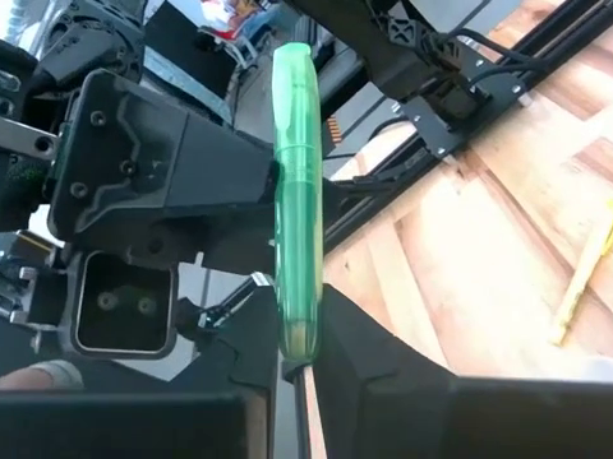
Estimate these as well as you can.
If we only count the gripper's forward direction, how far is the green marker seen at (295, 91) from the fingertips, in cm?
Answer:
approx. 1.3 cm
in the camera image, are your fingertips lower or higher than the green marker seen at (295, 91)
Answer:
lower
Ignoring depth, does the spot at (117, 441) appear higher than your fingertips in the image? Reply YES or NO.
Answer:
NO
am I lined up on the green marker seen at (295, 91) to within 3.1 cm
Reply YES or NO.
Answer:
NO
